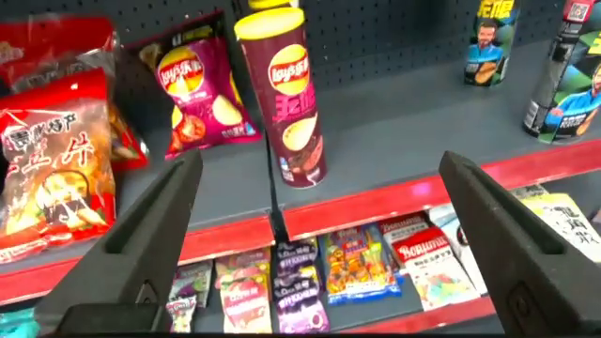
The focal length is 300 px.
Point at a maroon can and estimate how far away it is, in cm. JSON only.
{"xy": [285, 94], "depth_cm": 31.4}
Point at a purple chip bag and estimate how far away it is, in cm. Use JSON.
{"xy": [196, 89], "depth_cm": 46.5}
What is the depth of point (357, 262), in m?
0.724
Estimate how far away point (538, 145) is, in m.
0.382
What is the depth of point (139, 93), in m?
0.567
